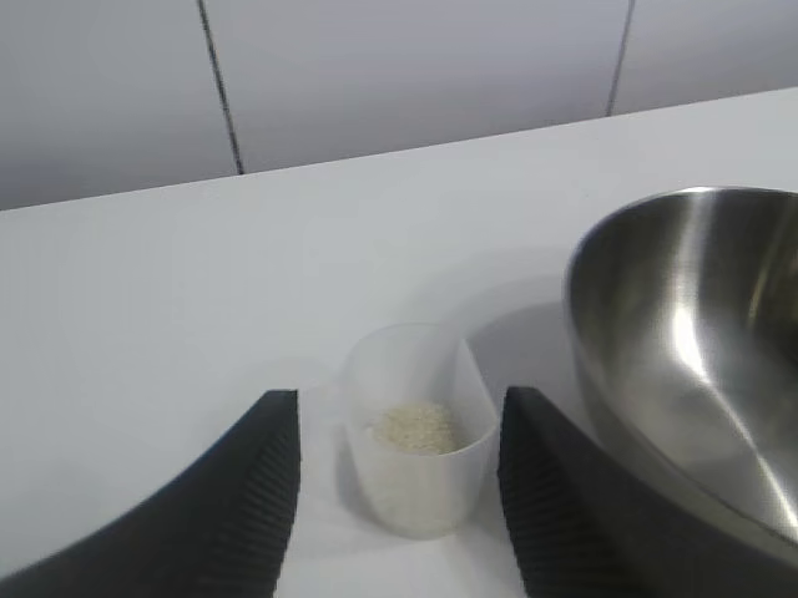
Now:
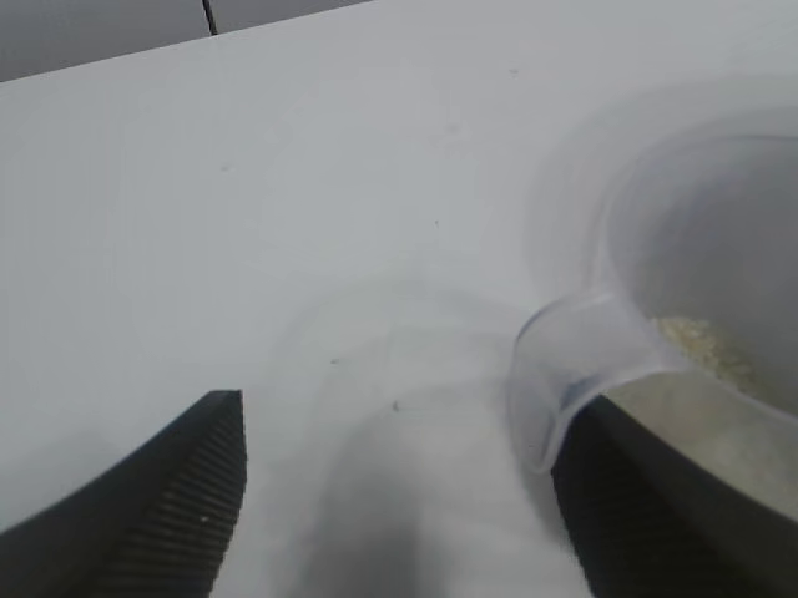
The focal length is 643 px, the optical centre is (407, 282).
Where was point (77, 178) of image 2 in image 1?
[123, 275]
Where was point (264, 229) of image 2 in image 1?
[227, 321]
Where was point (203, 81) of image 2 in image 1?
[212, 213]
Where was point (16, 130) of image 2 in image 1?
[91, 236]
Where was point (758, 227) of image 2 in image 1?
[507, 353]
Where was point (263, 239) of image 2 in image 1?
[225, 327]
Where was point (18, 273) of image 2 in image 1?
[81, 333]
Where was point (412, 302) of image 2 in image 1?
[299, 375]
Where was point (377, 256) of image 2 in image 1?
[288, 345]
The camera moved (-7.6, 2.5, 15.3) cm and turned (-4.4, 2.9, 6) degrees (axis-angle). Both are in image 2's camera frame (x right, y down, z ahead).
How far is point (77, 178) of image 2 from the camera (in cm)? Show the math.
Match in image 1: (123, 275)
Lens distortion: small
Without the rotation = (123, 275) rotated by (4.4, -2.9, -6) degrees = (81, 257)
Parallax in y = 257 - 178 = 79 px
Pixels from centre = 257 - 282 = -25 px
Depth = (focal length * move down - pixels from centre * move ahead) / parallax = (643 * 2.5 - (-25) * 15.3) / 79 = (1607.5 - (-382.5)) / 79 = 1990 / 79 = 25.2 cm
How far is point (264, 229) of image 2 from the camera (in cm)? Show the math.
Match in image 1: (227, 321)
Lens distortion: small
Without the rotation = (227, 321) rotated by (4.4, -2.9, -6) degrees = (195, 292)
Parallax in x = 195 - 264 = -69 px
Pixels from centre = 195 - 407 = -212 px
Depth = (focal length * move right - pixels from centre * move ahead) / parallax = (643 * (-7.6) - (-212) * 15.3) / (-69) = (-4886.8 - (-3243.6)) / (-69) = -1643.2 / (-69) = 23.8 cm
